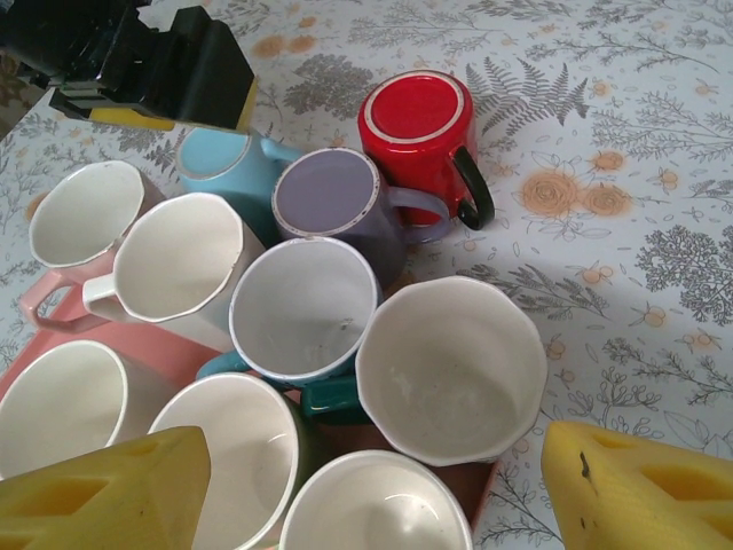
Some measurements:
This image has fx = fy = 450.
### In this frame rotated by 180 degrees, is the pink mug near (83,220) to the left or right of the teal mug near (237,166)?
Right.

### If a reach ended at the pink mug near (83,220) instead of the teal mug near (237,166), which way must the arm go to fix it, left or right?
Right.

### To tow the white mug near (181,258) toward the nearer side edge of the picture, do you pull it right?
No.

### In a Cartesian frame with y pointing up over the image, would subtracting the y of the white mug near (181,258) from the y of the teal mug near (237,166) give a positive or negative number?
Positive.

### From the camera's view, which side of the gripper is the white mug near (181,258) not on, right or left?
Right.

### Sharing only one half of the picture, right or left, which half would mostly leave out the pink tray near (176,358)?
Right.

